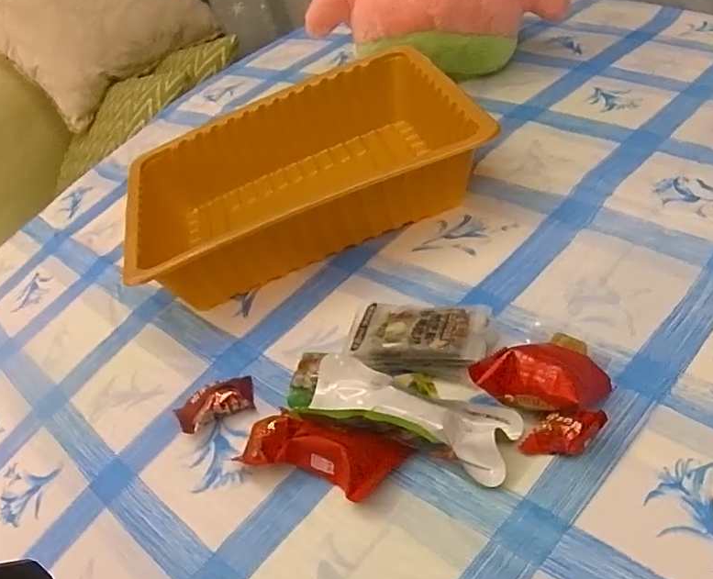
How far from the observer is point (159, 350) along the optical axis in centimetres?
48.7

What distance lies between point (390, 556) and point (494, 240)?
23.9 cm

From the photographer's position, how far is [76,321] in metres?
0.56

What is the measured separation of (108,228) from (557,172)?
433mm

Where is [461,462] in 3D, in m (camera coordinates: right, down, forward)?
(0.052, 0.087, 0.335)

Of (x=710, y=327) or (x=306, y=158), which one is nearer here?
(x=710, y=327)

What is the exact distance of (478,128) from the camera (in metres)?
0.46

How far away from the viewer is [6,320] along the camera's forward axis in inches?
23.92

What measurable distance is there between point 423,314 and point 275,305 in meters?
0.13

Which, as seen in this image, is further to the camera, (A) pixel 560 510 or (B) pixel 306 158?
(B) pixel 306 158

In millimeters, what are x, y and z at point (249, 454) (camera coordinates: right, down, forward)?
(-60, 89, 368)

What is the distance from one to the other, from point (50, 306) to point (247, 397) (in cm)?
28.8

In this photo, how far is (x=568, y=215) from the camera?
464mm

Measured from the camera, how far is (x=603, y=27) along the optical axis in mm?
713

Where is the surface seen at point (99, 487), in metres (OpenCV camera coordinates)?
(-0.167, 0.117, 0.403)

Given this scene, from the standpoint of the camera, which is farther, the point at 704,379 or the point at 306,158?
the point at 306,158

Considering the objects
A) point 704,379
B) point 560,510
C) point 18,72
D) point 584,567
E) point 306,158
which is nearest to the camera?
point 584,567

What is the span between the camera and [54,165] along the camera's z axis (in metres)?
1.45

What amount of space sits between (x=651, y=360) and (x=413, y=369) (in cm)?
13.3

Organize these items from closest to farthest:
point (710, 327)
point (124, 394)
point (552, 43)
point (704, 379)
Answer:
point (704, 379), point (710, 327), point (124, 394), point (552, 43)

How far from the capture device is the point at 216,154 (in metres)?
0.61

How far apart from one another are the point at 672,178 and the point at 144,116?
1019 millimetres

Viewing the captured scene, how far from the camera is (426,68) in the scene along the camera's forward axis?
0.56 m
